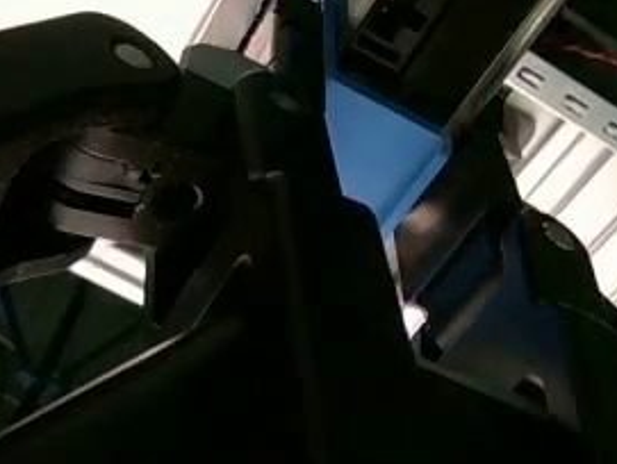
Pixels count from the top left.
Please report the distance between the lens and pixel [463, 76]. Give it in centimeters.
It's about 14.0 cm away.

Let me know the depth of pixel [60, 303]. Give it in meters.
It's roughly 1.592 m from the lens.

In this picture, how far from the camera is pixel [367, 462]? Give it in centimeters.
Maybe 7.1 cm.

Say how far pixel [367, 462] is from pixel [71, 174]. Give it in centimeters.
My estimate is 5.4 cm.

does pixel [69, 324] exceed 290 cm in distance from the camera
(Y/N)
N

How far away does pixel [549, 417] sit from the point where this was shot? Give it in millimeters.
I'd estimate 93 mm.

